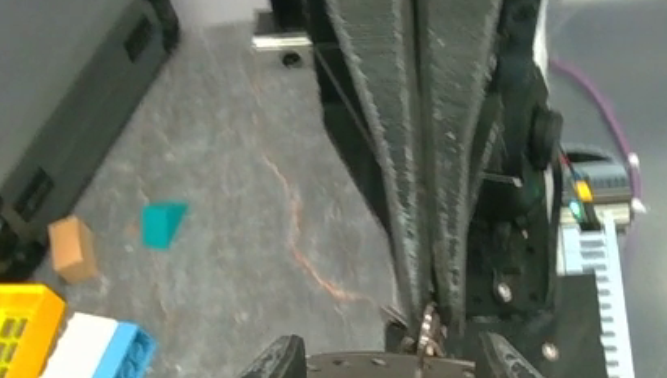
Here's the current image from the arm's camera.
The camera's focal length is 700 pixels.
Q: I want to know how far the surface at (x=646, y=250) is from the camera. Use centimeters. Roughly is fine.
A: 49 cm
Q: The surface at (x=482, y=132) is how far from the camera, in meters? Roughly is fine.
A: 0.18 m
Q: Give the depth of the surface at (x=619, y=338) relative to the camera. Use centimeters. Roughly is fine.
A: 45 cm
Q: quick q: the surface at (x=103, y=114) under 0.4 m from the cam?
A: Nope
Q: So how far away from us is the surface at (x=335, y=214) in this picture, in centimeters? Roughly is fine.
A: 58 cm
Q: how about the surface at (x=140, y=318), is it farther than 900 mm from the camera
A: Nope
